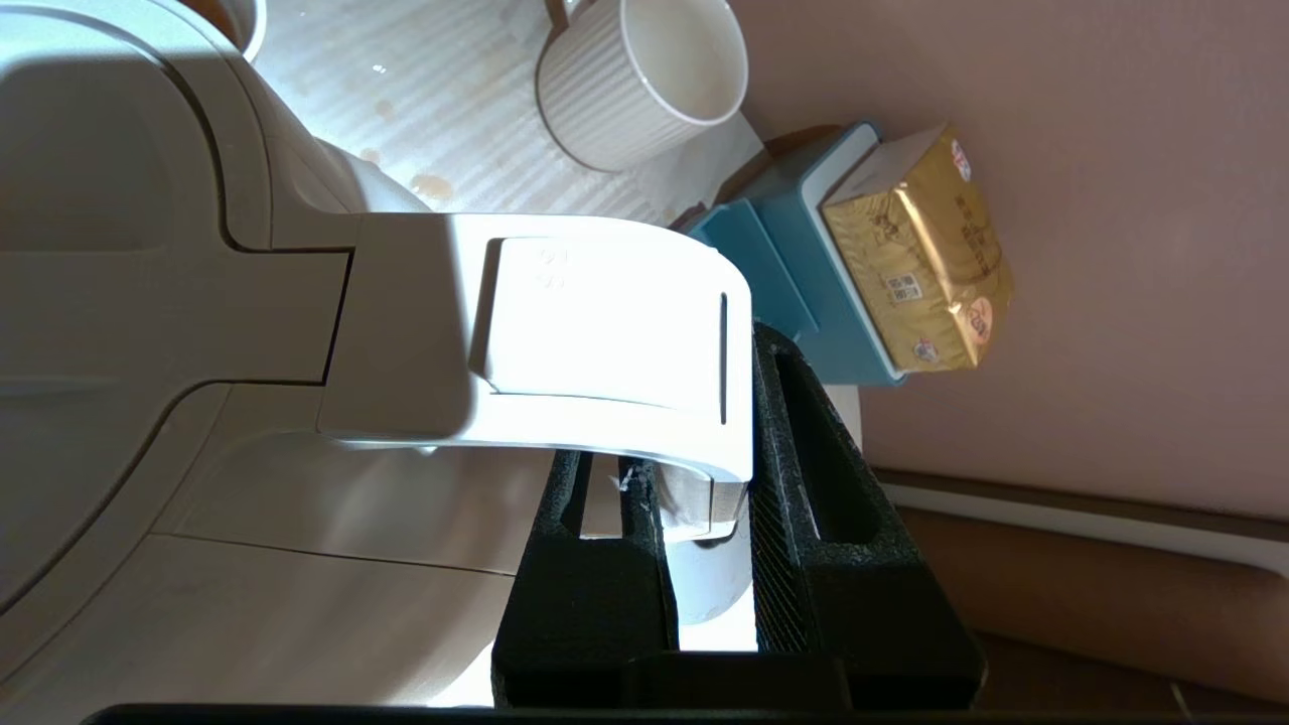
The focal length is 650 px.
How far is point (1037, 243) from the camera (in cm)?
50.5
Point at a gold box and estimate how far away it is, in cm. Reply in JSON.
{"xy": [906, 212], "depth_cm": 39.1}
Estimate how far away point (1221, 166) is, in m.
0.397
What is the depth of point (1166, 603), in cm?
70.6
